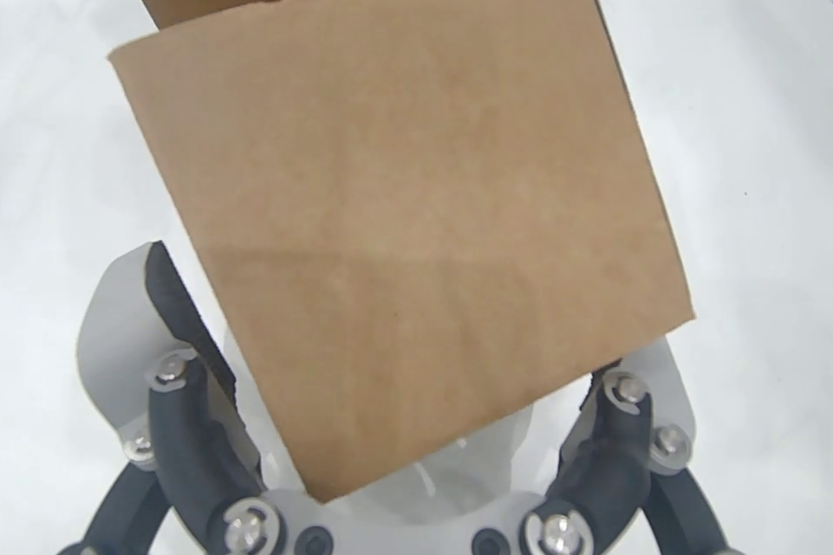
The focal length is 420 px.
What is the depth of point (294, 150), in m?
0.07
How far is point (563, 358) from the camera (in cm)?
8.1
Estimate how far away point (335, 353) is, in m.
0.07
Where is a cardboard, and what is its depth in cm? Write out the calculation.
Location: (406, 168)
Edges: (210, 280), (628, 99)
Size in the image = sqrt((628 - 210)^2 + (280 - 99)^2) = 456 px
Actual size: about 8.4 cm
Depth = focal length * actual size / size in the image = 420 * 8.4 / 456 = 7.7 cm
